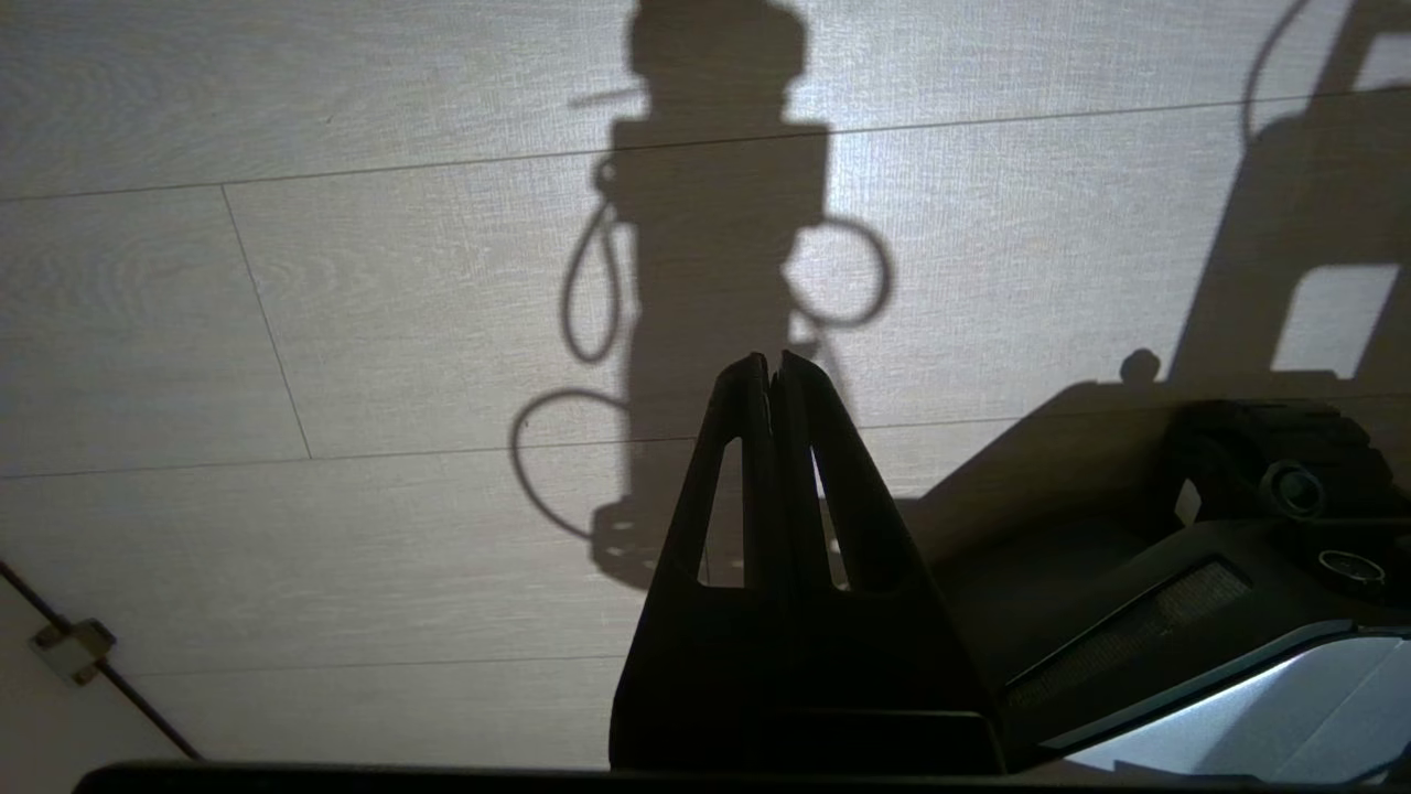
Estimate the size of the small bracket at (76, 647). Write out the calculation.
True size ≈ 5.6 cm
Edge pixels: (51, 622), (101, 672)
Size in the image = √((101 - 51)² + (672 - 622)²) = 71 px
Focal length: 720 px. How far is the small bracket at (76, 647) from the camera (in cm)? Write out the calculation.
Distance = focal length × true size / size in the image = 720 × 5.6 / 71 = 56.8 cm
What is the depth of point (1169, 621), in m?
0.305
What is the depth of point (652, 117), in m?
0.425
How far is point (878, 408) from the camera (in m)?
0.495
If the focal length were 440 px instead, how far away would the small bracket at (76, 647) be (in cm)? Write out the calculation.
Distance = focal length × true size / size in the image = 440 × 5.6 / 71 = 34.7 cm
